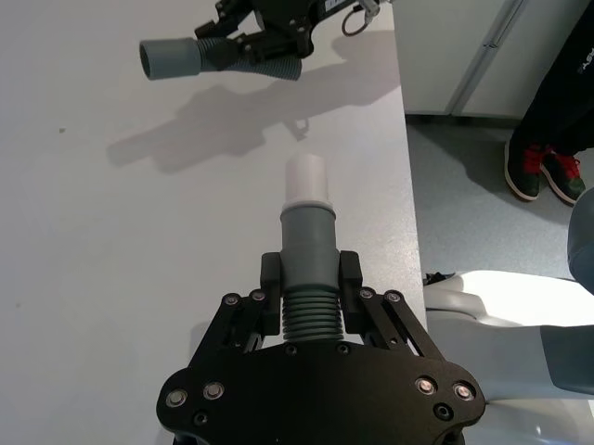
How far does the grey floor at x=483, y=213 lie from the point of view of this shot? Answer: 117 cm.
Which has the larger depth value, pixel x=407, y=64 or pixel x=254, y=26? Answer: Pixel x=407, y=64.
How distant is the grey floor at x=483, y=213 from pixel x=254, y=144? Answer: 106 cm.
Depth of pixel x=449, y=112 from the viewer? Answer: 126 cm.
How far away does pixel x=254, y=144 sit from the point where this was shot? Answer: 32 cm.
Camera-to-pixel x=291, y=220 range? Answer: 17 cm.
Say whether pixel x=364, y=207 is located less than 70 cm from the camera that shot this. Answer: Yes.
